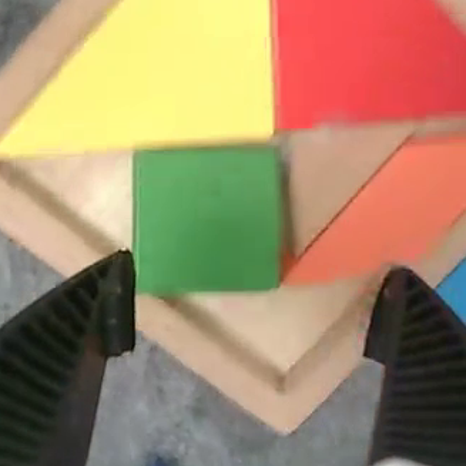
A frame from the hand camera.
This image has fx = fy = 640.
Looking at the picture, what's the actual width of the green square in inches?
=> 1.5in
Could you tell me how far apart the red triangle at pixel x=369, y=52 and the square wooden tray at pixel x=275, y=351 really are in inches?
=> 3.3in
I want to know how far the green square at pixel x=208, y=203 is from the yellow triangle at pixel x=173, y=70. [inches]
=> 1.4in
